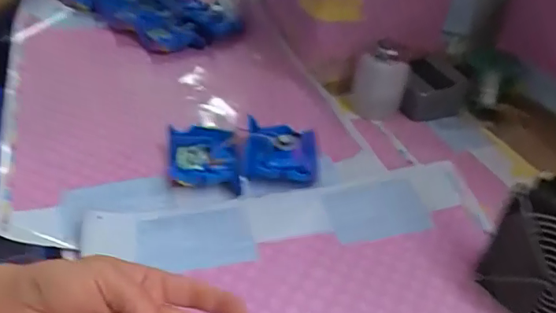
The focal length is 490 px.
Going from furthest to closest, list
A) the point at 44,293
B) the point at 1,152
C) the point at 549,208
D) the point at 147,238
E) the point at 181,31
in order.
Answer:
1. the point at 181,31
2. the point at 1,152
3. the point at 147,238
4. the point at 549,208
5. the point at 44,293

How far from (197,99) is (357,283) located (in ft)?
1.167

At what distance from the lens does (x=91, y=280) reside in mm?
295

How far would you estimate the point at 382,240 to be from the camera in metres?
0.496

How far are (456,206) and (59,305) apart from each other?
1.348 feet

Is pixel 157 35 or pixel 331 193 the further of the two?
pixel 157 35

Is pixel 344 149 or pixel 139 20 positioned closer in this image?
pixel 344 149

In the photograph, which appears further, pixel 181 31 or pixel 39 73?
pixel 39 73

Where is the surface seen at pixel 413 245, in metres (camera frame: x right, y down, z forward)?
(0.138, 0.091, 0.496)

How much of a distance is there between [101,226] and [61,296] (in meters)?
0.183

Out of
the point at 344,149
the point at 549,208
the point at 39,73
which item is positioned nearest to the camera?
the point at 549,208

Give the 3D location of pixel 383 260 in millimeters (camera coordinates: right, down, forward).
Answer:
(103, 102, 477)

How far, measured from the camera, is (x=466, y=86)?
0.700 meters

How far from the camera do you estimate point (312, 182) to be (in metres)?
0.535

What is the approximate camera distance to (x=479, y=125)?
0.686 metres

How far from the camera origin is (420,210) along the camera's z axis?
524 mm

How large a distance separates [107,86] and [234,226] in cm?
49.4

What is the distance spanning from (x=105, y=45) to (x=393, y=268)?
582 millimetres

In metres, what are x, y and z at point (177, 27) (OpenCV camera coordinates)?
(-0.149, -0.191, 0.726)

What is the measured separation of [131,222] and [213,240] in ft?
0.269

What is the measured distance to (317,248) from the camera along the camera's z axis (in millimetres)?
470

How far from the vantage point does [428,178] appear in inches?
21.16

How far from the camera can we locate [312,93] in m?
0.681
